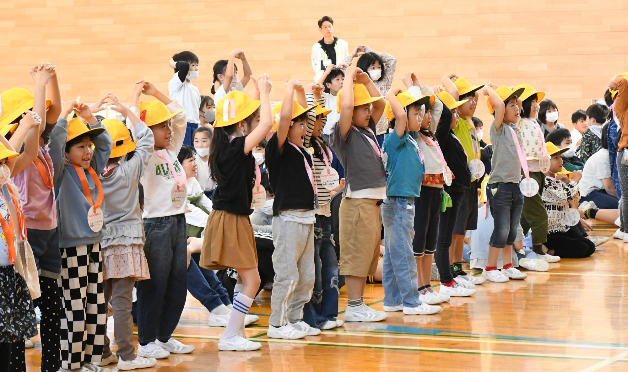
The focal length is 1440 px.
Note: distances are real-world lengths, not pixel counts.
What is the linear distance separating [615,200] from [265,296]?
828cm

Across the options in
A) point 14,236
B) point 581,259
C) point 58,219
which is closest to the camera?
point 14,236

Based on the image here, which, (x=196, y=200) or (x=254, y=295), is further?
(x=196, y=200)

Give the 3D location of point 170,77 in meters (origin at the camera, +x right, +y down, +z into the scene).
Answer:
(-2.79, -2.12, 27.97)

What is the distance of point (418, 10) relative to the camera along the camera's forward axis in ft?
86.3

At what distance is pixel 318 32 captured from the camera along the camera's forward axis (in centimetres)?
2695

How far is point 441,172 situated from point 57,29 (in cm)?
1891

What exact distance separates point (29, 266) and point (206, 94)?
68.0ft

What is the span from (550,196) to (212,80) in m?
12.9

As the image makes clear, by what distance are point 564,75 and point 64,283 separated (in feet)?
61.6

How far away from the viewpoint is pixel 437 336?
31.3 feet

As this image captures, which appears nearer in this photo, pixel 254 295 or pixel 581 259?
pixel 254 295

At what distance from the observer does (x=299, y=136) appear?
9672mm

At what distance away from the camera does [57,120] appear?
7.79 m

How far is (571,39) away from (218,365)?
18101 millimetres

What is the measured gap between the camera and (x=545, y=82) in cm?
2552

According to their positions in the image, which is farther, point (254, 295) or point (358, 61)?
point (358, 61)

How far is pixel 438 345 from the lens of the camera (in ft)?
29.7

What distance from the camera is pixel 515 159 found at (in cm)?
1302

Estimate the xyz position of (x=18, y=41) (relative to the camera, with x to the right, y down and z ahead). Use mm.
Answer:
(-6002, -2923, 29203)

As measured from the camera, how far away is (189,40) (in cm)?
2784

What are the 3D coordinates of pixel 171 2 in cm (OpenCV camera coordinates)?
(-278, -356, 2800)

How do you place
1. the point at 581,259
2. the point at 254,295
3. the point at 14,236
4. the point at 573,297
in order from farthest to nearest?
the point at 581,259 > the point at 573,297 > the point at 254,295 > the point at 14,236
